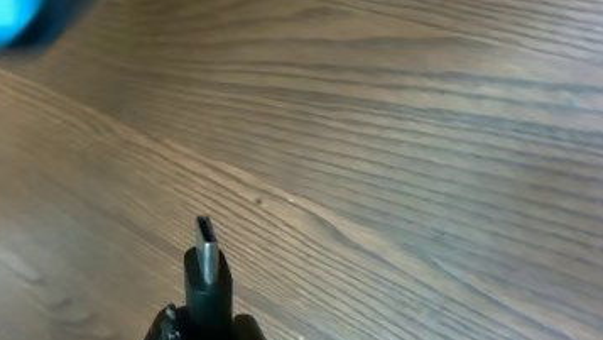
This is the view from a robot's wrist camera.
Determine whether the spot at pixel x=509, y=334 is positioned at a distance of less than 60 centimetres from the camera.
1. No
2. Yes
2

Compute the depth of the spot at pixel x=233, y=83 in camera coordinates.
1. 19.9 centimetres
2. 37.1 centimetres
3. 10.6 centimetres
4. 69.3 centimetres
2

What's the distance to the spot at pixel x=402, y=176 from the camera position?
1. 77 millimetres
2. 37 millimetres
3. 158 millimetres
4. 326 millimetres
4

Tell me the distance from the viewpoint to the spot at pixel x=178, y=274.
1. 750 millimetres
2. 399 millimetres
2

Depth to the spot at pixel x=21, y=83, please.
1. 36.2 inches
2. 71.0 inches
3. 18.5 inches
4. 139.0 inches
3

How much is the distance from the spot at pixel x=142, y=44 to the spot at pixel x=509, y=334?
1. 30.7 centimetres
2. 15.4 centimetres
1

